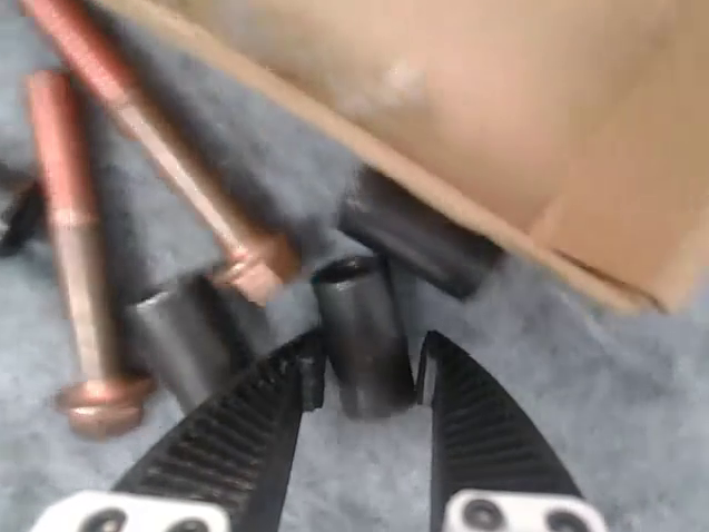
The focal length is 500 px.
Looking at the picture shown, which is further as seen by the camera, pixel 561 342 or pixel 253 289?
pixel 561 342

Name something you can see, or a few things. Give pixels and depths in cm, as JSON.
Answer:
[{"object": "box wall", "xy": [444, 145], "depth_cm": 11.5}, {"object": "black sleeve", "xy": [357, 338], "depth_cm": 10.9}]

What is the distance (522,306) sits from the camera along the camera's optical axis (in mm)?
128

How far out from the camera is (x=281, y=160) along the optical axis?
0.114 m

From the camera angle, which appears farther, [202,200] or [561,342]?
[561,342]

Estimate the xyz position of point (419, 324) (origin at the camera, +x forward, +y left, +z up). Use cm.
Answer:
(12.6, -1.6, -1.5)

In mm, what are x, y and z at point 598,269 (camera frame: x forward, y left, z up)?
(95, -46, -1)

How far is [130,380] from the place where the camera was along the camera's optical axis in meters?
0.111

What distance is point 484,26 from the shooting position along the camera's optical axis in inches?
4.38

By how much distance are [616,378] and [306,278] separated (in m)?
0.088

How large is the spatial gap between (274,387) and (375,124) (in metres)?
0.062

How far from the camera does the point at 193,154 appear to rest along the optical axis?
4.18 inches

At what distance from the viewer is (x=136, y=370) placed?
0.380 ft

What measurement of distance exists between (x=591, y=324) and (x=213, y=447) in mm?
98

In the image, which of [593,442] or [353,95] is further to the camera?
[593,442]

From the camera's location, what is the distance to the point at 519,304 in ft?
0.419

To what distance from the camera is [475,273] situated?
107 millimetres

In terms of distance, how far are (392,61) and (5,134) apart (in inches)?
3.30
